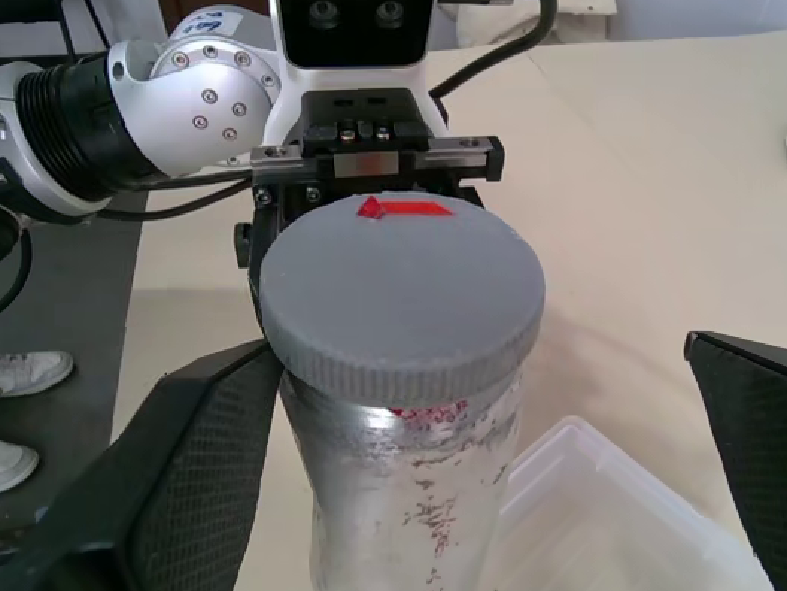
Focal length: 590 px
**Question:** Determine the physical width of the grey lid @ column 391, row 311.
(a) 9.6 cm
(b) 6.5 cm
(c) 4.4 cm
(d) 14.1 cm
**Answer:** c

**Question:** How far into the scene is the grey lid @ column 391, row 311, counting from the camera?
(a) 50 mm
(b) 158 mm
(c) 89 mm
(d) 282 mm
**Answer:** c

